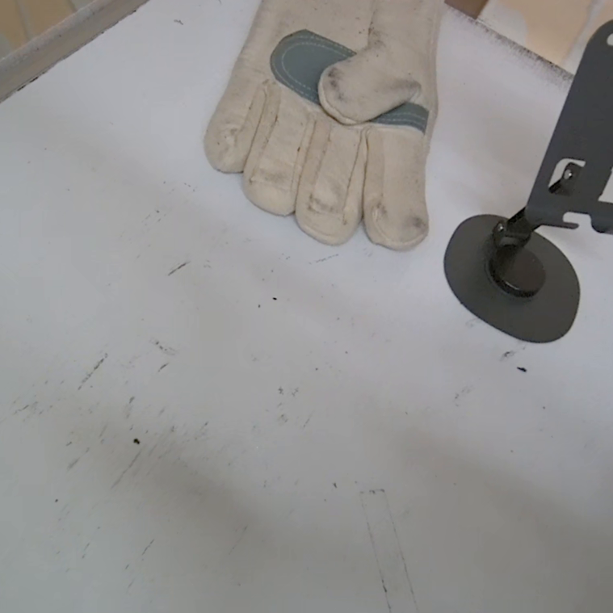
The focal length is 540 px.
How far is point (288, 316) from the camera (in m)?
0.280
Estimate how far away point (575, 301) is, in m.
0.319
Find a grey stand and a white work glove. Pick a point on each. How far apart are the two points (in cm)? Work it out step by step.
Grey stand: pixel (511, 274), depth ≈ 31.2 cm
White work glove: pixel (316, 176), depth ≈ 30.3 cm
Gap in the image plane ≈ 12.4 cm
Depth gap = 31.2 - 30.3 = 0.9 cm
Straight-line distance = √(gap in the image plane² + depth gap²) = √(12.4² + 0.9²) = 12.4 cm
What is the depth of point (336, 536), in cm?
23.3
